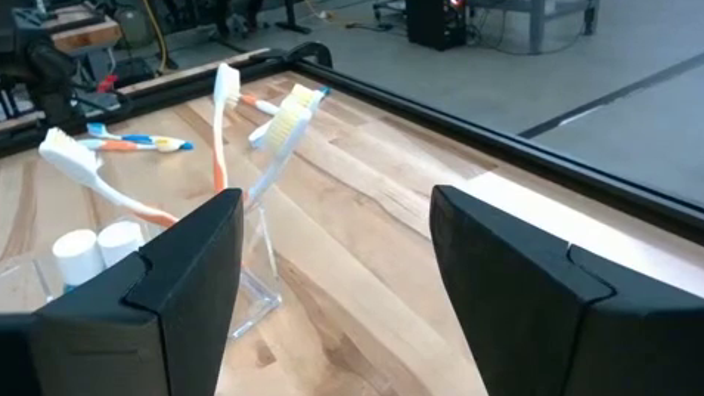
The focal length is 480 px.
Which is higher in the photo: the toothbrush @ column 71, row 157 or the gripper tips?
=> the toothbrush @ column 71, row 157
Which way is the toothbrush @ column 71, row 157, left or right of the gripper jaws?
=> left
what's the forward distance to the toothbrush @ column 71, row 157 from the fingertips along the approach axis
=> 11.0cm
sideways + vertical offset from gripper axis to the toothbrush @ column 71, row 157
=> left: 11.7cm, down: 3.4cm
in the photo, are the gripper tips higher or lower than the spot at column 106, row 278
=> higher
